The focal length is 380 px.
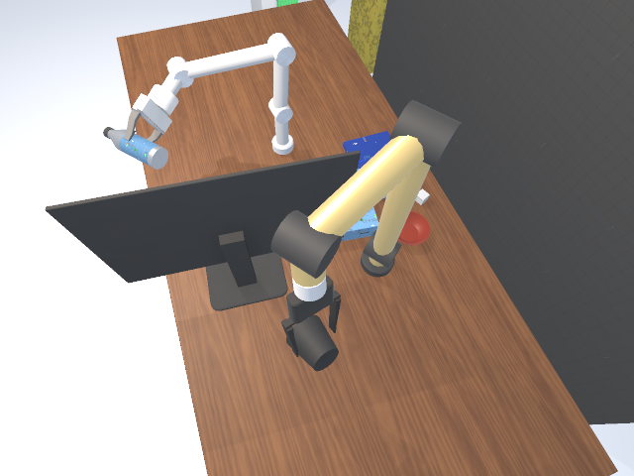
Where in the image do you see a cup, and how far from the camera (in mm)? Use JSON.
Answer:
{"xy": [314, 343], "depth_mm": 763}

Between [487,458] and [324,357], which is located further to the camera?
[487,458]

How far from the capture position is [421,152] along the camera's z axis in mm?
568

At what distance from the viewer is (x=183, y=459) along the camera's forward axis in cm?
148.5

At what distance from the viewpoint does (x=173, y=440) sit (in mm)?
1514

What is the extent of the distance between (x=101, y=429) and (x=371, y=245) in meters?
1.347

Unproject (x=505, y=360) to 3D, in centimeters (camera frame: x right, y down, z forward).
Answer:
(50.9, 33.0, 102.8)

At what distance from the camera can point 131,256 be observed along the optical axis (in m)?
0.847

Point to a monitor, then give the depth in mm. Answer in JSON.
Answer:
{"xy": [205, 221], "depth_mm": 800}

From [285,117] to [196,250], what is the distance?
20.79 inches

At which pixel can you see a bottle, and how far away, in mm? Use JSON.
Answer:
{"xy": [138, 148], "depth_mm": 1001}

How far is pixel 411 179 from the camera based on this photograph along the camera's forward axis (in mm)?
664

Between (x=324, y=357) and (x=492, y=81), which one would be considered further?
(x=492, y=81)

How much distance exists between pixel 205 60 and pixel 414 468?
45.84 inches

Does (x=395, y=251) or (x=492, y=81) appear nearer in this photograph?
(x=395, y=251)

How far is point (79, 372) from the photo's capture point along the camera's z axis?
1.619 m

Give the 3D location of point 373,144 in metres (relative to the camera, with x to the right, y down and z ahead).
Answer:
(0.199, -0.327, 1.331)

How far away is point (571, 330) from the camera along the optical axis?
1400mm

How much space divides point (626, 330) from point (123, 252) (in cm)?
144.9

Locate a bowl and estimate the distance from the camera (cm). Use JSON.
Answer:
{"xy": [414, 229], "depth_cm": 120.2}

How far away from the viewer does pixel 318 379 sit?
38.99 inches
